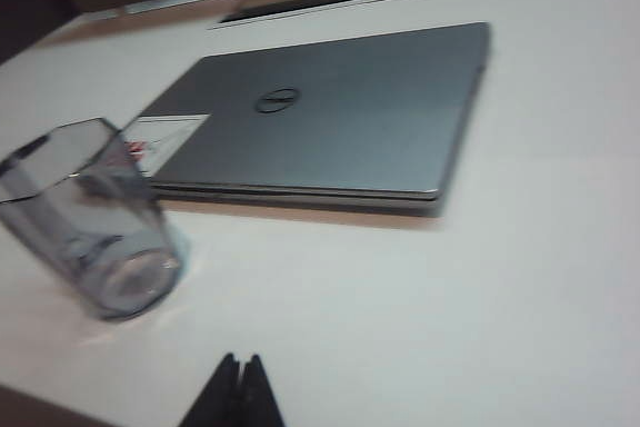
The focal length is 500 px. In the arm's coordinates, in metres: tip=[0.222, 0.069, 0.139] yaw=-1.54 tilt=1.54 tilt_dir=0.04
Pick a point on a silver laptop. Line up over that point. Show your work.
Silver laptop: at (347, 123)
Going straight down, the gripper lands: below the image
Error right in the image ≈ 0.018 m
Error up in the image ≈ 0.274 m
Image right, in the arm's axes = (cos(yaw), sin(yaw)) = (cos(-1.54), sin(-1.54)) = (0.031, -1.000)
Image up, in the arm's axes = (-sin(yaw), cos(yaw)) = (1.000, 0.031)
Move = error right · image right + error up · image up = 0.018 · (0.031, -1.000) + 0.274 · (1.000, 0.031) = (0.275, -0.010) m
Goal = tip + move = (0.222, 0.069) + (0.275, -0.010) = (0.497, 0.059) m
Distance to move = √(0.275² + (-0.010)²) = 0.275 m
Lined up before moving (within 0.02 m)? 0.275 ≥ 0.02, so no
